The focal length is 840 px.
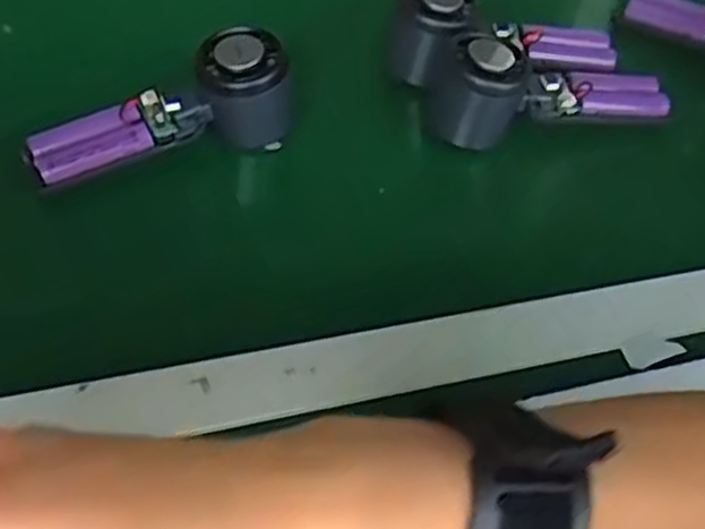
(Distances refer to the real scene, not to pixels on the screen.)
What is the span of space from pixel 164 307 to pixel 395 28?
26.6cm

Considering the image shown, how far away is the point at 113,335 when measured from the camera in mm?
642

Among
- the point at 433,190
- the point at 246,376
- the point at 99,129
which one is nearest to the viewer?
the point at 246,376

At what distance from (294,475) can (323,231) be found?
1.475 feet

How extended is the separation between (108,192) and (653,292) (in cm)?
39.0

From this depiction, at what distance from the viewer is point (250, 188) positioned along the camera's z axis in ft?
1.909

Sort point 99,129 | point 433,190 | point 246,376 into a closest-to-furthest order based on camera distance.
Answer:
point 246,376
point 99,129
point 433,190

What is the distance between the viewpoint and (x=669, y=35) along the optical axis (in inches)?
24.53

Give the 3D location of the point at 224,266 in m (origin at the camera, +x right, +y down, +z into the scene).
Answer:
(-0.096, 0.002, 0.640)

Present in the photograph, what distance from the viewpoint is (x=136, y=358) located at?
64.4 cm

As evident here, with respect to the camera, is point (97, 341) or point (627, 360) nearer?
point (627, 360)

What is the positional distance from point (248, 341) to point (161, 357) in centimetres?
6.7

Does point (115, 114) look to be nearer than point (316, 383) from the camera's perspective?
No

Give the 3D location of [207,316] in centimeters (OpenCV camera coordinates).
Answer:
(-11.0, 4.0, 64.8)

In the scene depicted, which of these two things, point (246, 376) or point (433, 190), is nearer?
point (246, 376)

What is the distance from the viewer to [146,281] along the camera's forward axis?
64.0 cm

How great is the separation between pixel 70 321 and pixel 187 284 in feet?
0.296

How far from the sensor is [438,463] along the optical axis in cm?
20.7

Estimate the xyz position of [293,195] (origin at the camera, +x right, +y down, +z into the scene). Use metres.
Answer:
(-0.044, -0.052, 0.641)

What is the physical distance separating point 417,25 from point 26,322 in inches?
13.96

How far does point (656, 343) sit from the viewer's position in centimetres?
44.6

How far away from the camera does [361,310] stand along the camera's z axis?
2.155 feet

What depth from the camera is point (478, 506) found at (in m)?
0.204
